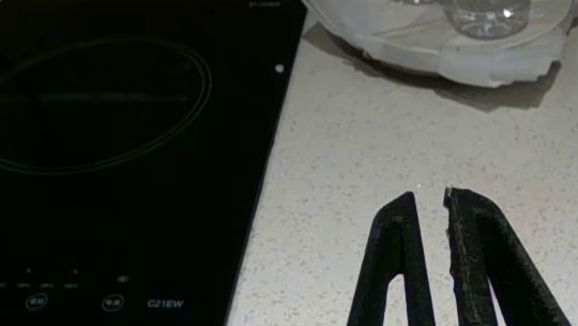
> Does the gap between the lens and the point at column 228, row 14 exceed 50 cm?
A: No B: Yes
B
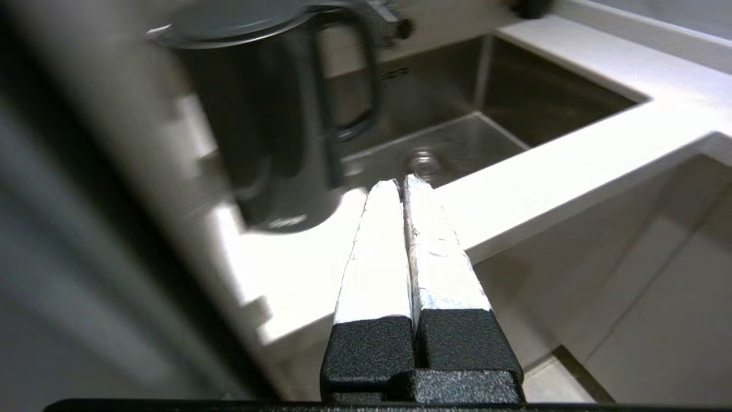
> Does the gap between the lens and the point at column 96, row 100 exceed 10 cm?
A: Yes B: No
A
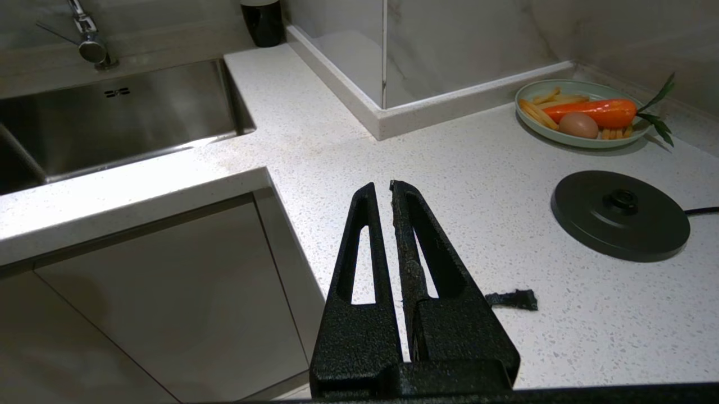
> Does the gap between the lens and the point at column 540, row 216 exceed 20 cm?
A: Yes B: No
A
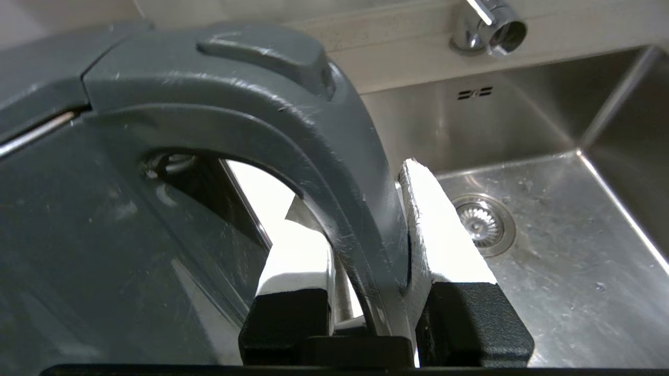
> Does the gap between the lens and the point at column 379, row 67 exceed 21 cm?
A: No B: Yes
B
